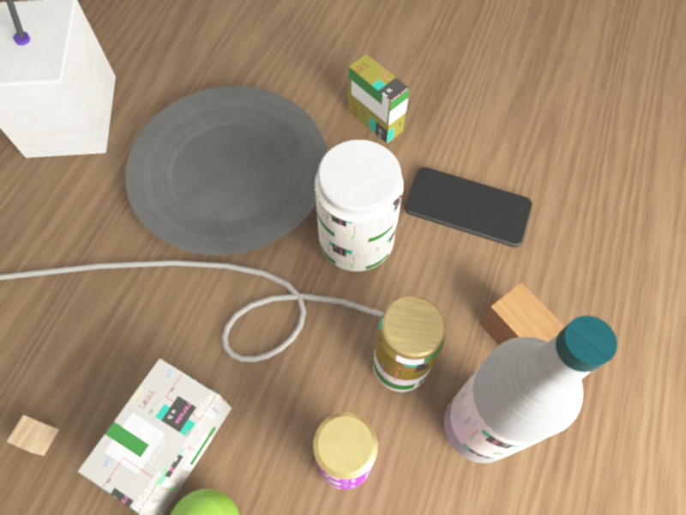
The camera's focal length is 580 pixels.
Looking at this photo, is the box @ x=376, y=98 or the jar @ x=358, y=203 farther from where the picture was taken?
the box
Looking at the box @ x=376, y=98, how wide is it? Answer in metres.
0.090m
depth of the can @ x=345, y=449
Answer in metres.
0.469m
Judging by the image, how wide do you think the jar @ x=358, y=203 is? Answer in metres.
0.083m
